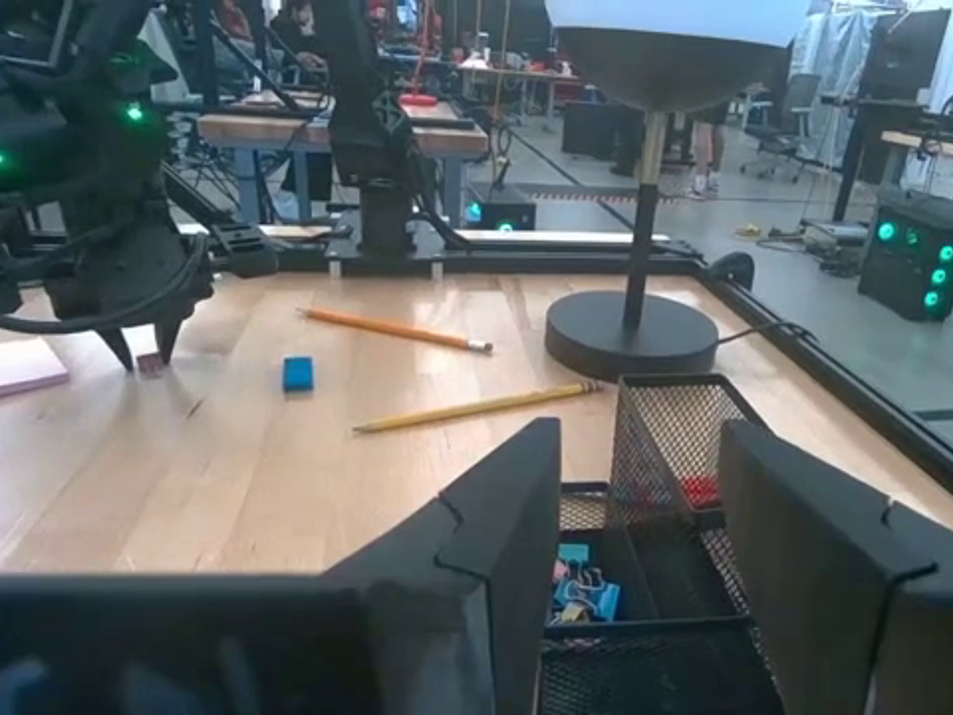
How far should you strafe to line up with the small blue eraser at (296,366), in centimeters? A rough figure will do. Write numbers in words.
left by twenty-two centimetres

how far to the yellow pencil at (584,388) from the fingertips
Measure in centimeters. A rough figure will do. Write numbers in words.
thirty-nine centimetres

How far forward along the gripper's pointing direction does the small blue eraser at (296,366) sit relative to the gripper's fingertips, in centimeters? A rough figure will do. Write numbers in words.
thirty-five centimetres

